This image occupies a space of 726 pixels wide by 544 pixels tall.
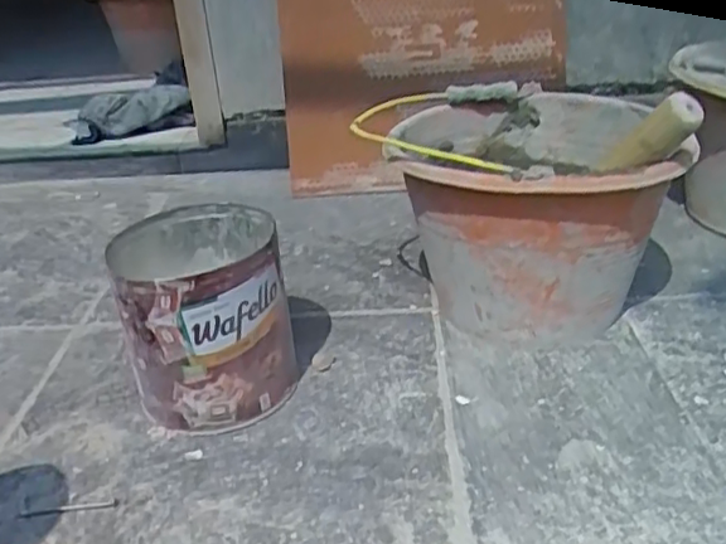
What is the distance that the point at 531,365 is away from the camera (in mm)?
701

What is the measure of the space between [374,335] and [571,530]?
0.299 metres

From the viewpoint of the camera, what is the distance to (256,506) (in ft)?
1.845

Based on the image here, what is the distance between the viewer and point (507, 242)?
0.653 meters

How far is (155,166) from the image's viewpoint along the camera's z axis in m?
1.269

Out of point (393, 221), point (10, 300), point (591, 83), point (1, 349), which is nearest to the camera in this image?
point (1, 349)

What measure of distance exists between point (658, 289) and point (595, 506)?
353mm

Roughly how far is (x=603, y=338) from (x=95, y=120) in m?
0.995

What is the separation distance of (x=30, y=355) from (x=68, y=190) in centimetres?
54.4

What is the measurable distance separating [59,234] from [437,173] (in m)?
0.693

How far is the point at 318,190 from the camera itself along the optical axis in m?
1.122

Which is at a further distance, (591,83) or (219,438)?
(591,83)

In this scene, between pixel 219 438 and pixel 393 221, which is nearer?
pixel 219 438

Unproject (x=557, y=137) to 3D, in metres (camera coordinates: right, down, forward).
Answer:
(0.223, -0.154, 0.833)

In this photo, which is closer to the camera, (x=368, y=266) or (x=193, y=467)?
(x=193, y=467)

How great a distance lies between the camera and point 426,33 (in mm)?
1050

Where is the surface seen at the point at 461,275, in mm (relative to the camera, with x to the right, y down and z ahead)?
(96, 3, 703)

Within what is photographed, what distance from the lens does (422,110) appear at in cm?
79.6

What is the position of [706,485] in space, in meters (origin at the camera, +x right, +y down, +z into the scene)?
(0.261, 0.162, 0.552)

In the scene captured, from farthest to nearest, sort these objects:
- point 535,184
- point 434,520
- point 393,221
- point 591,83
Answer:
point 591,83 > point 393,221 > point 535,184 > point 434,520

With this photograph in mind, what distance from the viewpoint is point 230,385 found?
2.054 ft

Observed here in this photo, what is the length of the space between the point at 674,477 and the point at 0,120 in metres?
1.494

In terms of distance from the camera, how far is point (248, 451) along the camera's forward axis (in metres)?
0.618
